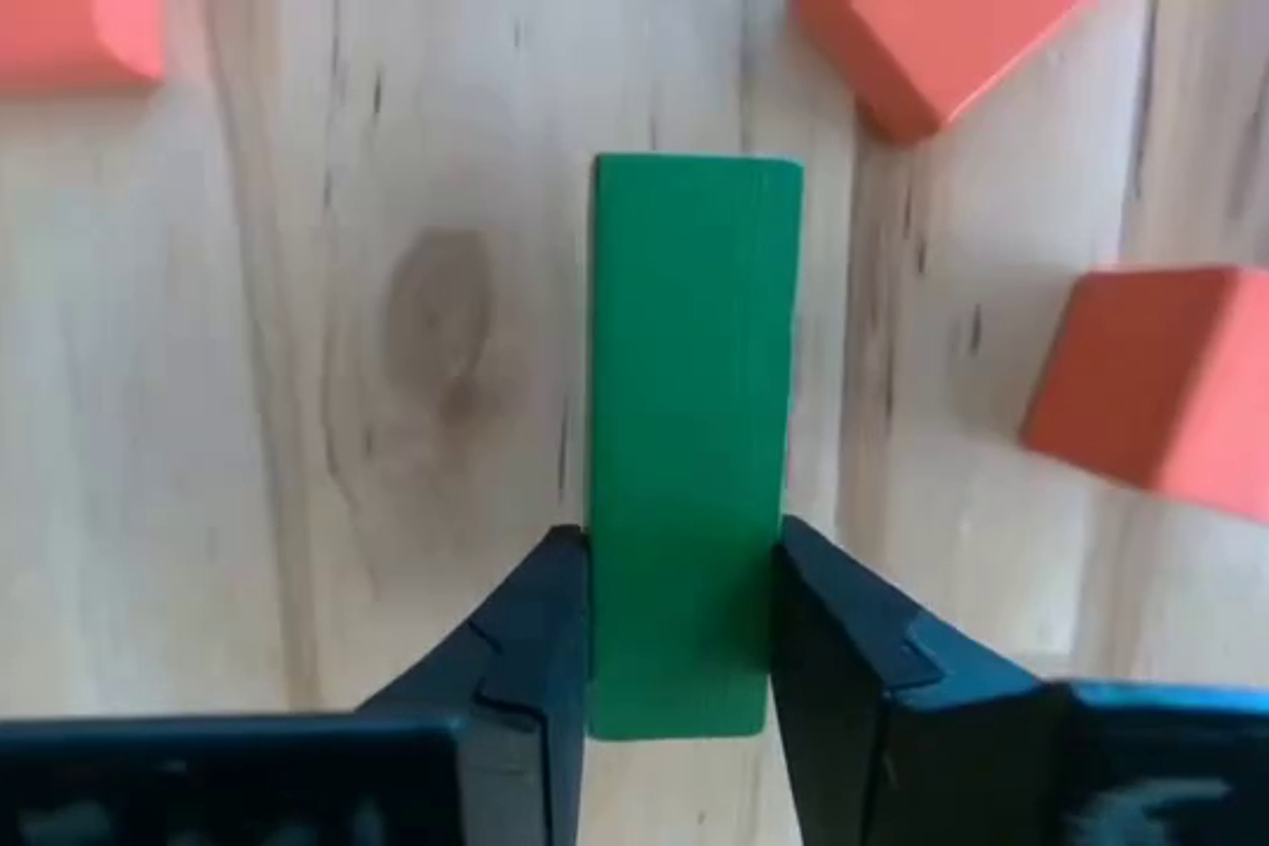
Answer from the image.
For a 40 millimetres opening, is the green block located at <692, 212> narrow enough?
Yes.

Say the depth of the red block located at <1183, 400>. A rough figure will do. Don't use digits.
One hundred one millimetres.

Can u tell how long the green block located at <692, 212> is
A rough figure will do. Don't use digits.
Seventy-six millimetres.

